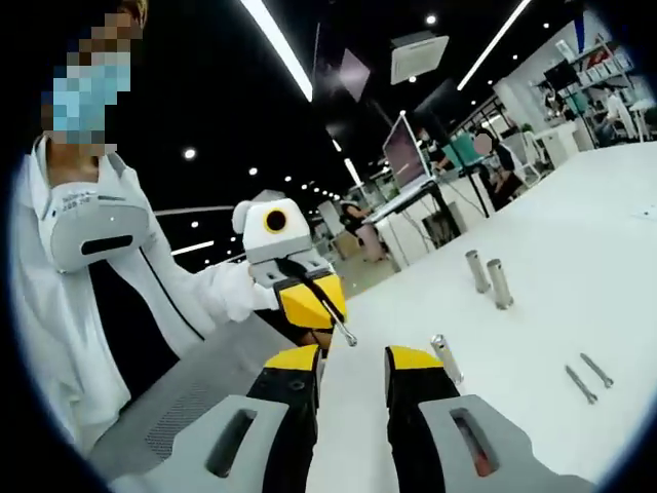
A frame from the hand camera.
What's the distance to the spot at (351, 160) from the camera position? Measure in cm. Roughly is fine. 488 centimetres
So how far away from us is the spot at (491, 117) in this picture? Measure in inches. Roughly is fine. 142 inches
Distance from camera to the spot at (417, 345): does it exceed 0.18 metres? yes
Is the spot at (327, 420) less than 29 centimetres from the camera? yes
